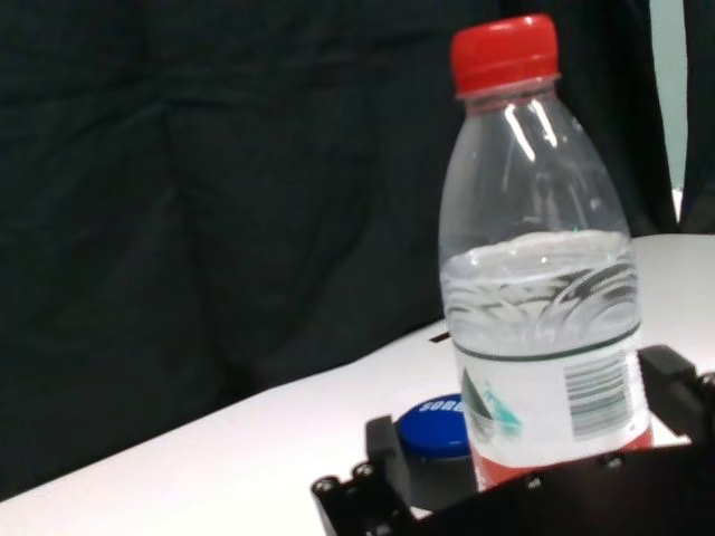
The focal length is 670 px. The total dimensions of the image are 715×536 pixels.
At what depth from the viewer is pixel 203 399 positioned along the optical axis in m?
0.57

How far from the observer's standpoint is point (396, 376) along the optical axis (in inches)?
21.93

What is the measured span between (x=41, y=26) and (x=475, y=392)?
39.2 centimetres

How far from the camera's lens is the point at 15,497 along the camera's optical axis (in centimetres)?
48.5

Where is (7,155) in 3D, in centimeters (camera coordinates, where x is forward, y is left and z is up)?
(44.1, 23.3, 8.1)

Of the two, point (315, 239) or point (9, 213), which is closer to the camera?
point (9, 213)

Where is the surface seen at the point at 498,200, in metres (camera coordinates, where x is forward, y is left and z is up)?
(0.205, -0.041, 0.025)

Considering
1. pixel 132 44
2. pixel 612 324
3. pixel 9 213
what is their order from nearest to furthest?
pixel 612 324
pixel 9 213
pixel 132 44

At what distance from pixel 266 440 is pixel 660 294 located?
14.63 inches

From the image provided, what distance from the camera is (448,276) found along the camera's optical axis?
0.726ft

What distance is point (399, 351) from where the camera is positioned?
61.5cm

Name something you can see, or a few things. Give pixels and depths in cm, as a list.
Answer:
- button (436, 430): 36.9 cm
- bottle (544, 280): 20.0 cm

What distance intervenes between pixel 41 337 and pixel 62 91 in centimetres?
17.0

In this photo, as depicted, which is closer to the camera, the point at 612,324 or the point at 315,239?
the point at 612,324

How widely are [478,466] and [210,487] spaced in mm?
254

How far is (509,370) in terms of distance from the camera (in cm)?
21.0

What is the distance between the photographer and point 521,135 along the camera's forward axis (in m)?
0.20

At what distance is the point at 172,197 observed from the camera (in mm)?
529
